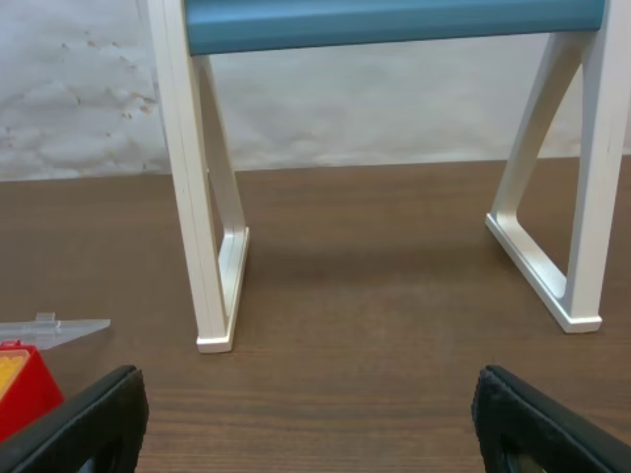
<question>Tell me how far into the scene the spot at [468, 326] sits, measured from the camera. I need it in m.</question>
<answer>0.343 meters</answer>
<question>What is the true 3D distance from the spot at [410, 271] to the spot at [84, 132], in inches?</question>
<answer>19.5 inches</answer>
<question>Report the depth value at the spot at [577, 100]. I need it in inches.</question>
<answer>22.8 inches</answer>
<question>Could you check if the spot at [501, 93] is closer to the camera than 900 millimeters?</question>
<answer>yes</answer>
